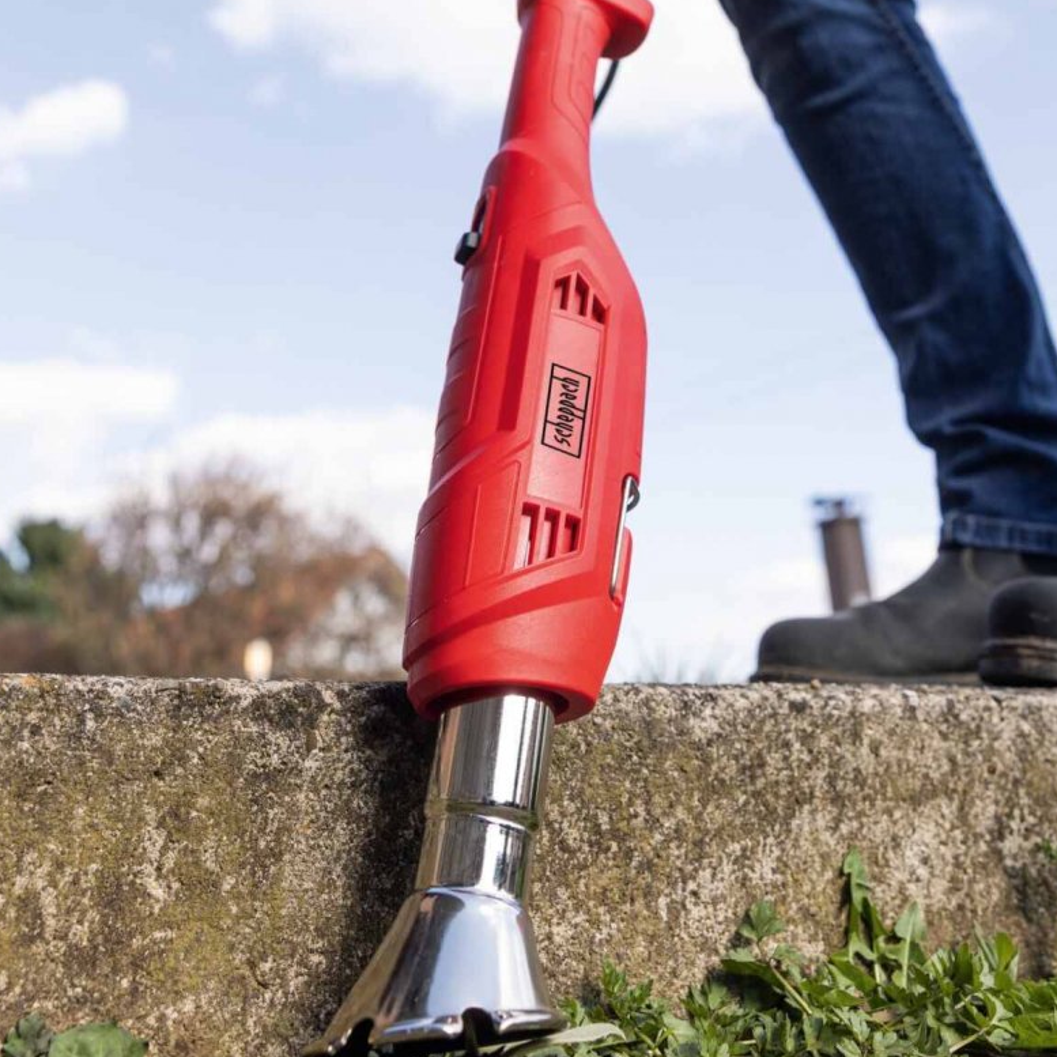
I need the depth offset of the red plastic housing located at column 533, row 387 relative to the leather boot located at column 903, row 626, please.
about -254 millimetres

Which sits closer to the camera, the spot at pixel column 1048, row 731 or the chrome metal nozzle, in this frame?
the chrome metal nozzle

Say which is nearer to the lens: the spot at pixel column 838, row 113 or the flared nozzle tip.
the flared nozzle tip

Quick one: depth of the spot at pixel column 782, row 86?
about 1071 millimetres

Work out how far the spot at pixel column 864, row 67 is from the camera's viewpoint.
about 1052 millimetres

